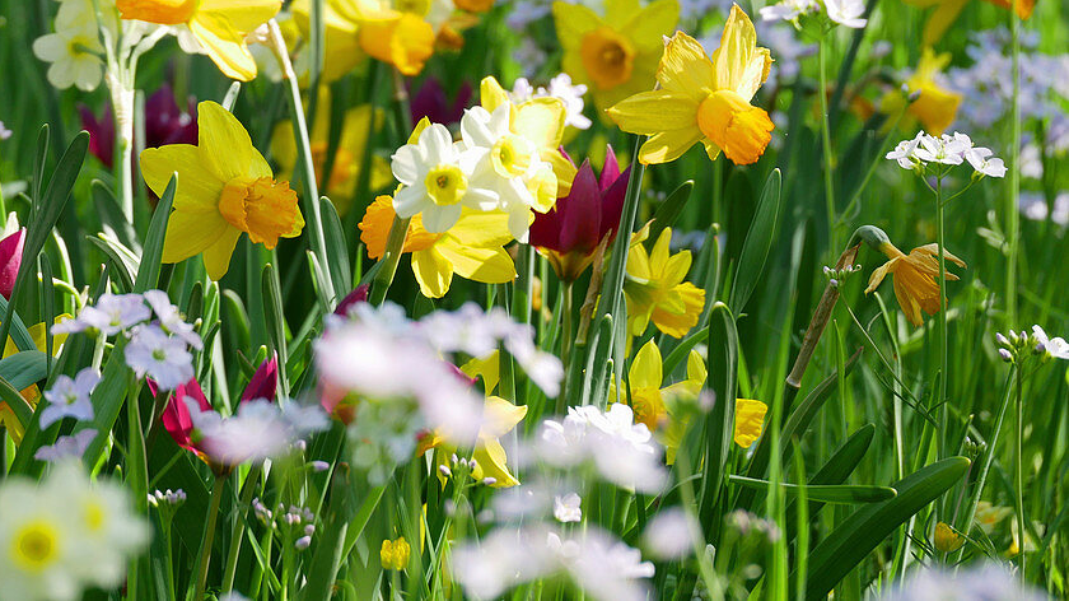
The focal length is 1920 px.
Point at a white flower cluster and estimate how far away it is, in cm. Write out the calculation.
Location: (415, 376)
Edge pixels: (326, 395), (547, 353)
Apparent size = sqrt((547 - 326)**2 + (395 - 353)**2) = 225 px
Real size ~ 7.9 cm
Depth = focal length * real size / apparent size = 1920 * 7.9 / 225 = 67.4 cm
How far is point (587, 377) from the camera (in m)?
0.909
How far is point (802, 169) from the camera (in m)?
1.168
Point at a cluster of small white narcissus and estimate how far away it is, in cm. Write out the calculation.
Location: (485, 163)
Edge pixels: (393, 196), (563, 136)
Apparent size = sqrt((563 - 393)**2 + (196 - 136)**2) = 180 px
Real size ~ 8.1 cm
Depth = focal length * real size / apparent size = 1920 * 8.1 / 180 = 86.4 cm
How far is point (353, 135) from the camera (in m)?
1.241
